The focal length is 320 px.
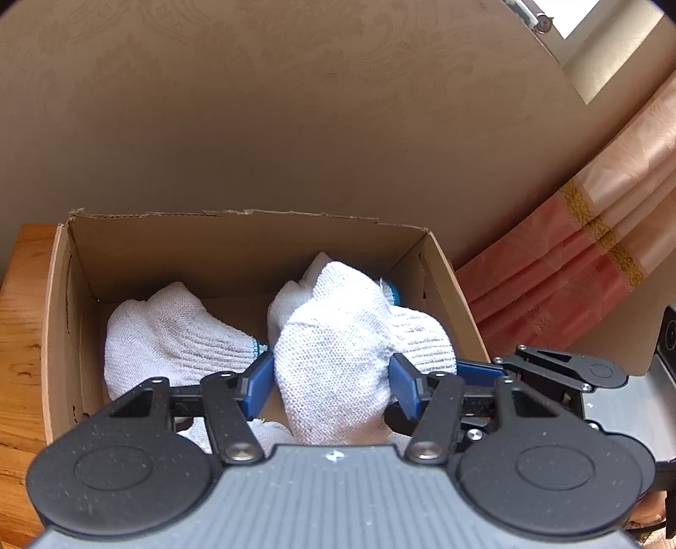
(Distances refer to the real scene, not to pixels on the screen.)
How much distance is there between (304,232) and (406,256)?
0.114 metres

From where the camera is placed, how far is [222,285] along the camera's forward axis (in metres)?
0.252

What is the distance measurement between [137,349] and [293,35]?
0.347 meters

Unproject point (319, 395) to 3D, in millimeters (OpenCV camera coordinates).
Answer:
(-6, 49, 132)

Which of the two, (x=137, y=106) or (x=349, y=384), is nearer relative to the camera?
(x=349, y=384)

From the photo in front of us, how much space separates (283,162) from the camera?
443 mm

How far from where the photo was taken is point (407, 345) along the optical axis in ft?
0.534

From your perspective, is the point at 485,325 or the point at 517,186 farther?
the point at 485,325

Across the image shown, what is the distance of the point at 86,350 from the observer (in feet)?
0.567

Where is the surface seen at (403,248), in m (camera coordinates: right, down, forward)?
(0.066, -0.033, 0.291)

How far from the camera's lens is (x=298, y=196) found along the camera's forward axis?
1.693 ft

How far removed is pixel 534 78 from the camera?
1.163ft

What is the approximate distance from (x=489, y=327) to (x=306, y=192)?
725 millimetres

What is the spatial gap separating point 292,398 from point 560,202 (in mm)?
761

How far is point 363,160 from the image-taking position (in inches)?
18.79

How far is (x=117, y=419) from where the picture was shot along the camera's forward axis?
2.43 inches

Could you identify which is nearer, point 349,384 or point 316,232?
point 349,384

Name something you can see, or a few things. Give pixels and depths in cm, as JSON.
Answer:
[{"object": "white knit glove", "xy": [338, 350], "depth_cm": 13.7}, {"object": "pink curtain", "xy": [570, 275], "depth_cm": 67.5}, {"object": "open cardboard box", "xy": [237, 249], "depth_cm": 22.2}]
